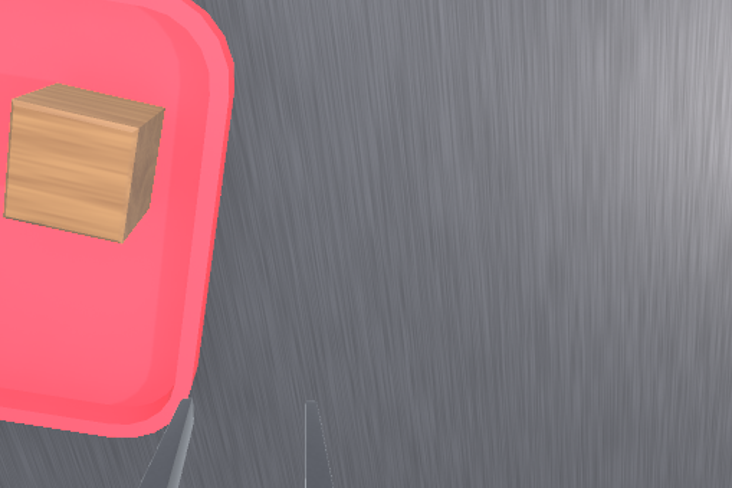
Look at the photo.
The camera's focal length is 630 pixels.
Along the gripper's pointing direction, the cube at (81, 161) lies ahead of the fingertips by 8 cm.
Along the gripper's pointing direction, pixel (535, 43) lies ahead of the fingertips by 12 cm.
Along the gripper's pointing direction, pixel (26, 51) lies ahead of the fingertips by 12 cm.
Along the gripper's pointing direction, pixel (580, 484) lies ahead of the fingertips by 11 cm.
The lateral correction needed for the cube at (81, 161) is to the left.
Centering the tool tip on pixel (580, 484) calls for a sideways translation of 13 cm to the right.
